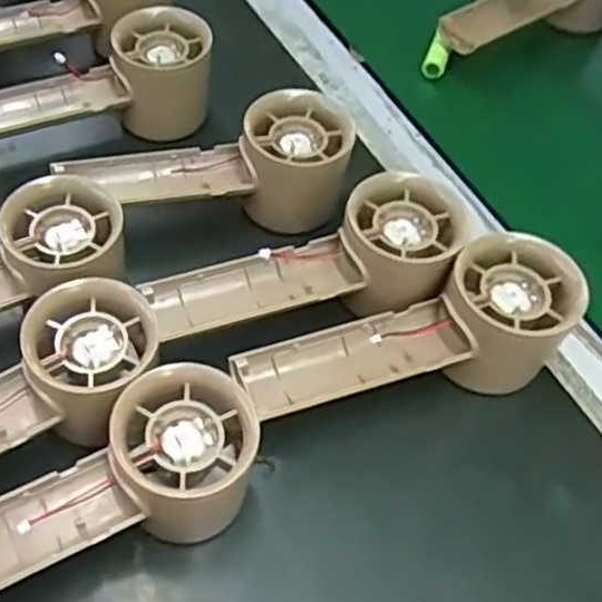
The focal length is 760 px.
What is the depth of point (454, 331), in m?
0.316
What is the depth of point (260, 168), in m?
0.378
